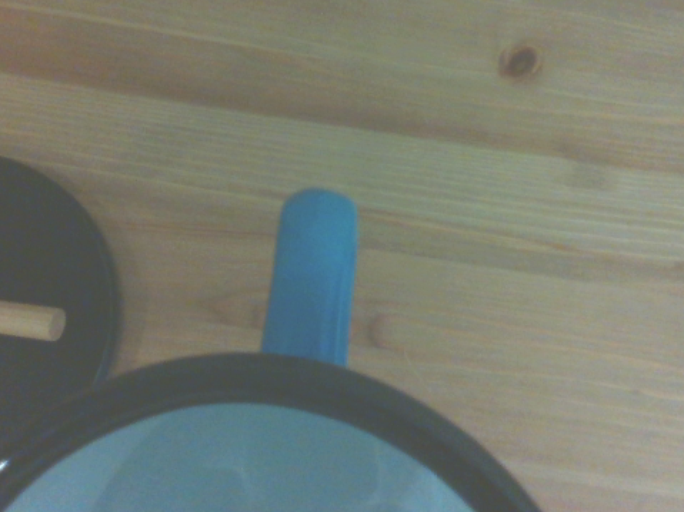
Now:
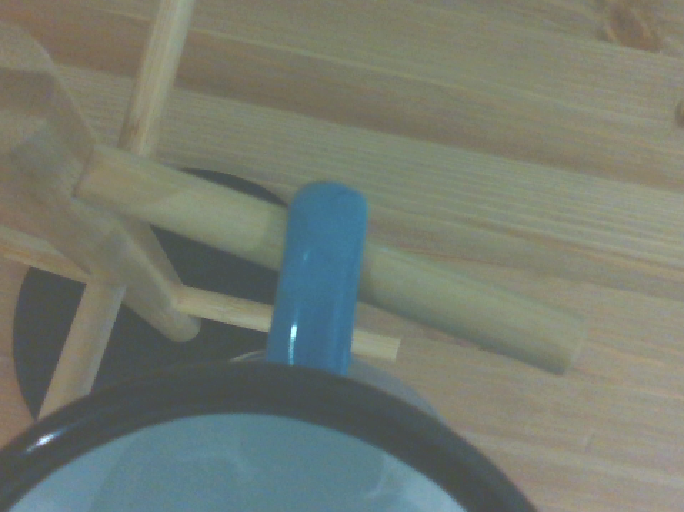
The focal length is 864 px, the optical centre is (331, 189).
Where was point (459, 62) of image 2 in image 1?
[258, 18]
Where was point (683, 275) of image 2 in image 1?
[504, 239]
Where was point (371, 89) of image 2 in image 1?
[161, 53]
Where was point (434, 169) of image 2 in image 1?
[231, 138]
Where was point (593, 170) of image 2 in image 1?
[406, 129]
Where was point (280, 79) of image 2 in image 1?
[58, 47]
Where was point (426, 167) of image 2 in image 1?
[222, 137]
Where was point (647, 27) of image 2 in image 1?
out of view
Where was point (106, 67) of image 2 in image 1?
out of view
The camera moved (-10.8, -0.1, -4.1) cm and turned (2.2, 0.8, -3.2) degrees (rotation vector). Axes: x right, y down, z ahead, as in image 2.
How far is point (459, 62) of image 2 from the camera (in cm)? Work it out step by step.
Same point in image 1: (258, 18)
Lens distortion: small
With the camera's turn undone = (258, 18) rotated by (-2.2, -0.8, 3.2) degrees = (255, 48)
Shift in x = 255 - 459 = -204 px
Pixels from centre = 255 - 331 = -76 px
Depth = (focal length * move right - pixels from centre * move ahead) / shift = (864 * (-10.8) - (-76) * (-4.1)) / (-204) = (-9331.2 - 311.6) / (-204) = -9642.8 / (-204) = 47.3 cm
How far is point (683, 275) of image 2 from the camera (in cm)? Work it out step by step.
Same point in image 1: (504, 239)
Lens distortion: small
With the camera's turn undone = (504, 239) rotated by (-2.2, -0.8, 3.2) degrees = (488, 281)
Shift in x = 488 - 683 = -195 px
Pixels from centre = 488 - 331 = 157 px
Depth = (focal length * move right - pixels from centre * move ahead) / shift = (864 * (-10.8) - 157 * (-4.1)) / (-195) = (-9331.2 - (-643.7)) / (-195) = -8687.5 / (-195) = 44.6 cm
